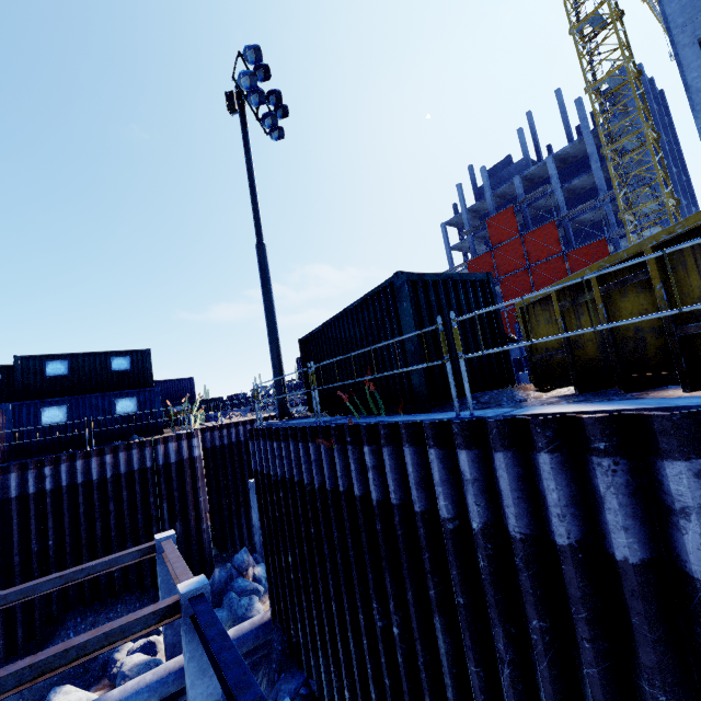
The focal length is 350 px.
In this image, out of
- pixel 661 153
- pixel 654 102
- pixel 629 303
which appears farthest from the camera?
pixel 654 102

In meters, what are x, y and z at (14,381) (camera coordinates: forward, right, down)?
(17.69, -16.94, 1.58)

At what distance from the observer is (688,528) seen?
2.65 meters

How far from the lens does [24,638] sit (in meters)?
12.9

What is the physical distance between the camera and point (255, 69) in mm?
11148

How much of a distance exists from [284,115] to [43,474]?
17.0 meters

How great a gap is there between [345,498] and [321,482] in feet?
3.16

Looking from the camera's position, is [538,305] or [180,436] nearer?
[538,305]

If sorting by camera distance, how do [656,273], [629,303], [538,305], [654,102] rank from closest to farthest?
1. [656,273]
2. [629,303]
3. [538,305]
4. [654,102]

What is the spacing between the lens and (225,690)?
5.51 m

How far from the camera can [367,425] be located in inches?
233

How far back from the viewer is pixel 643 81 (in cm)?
3934

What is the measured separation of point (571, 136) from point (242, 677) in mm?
60084

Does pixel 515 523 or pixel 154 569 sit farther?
pixel 154 569

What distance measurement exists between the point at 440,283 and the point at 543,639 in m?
5.45

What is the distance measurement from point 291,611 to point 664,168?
34.1 m

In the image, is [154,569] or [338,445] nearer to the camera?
[338,445]

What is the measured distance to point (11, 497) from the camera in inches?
527

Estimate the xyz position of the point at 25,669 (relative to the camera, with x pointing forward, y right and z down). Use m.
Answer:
(6.46, -5.99, 5.89)

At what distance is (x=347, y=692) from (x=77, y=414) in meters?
16.9

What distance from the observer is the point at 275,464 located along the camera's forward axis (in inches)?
371

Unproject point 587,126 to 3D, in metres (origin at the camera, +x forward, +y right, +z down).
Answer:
(37.12, 25.12, -23.73)

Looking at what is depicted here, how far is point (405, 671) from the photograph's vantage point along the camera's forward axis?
547cm
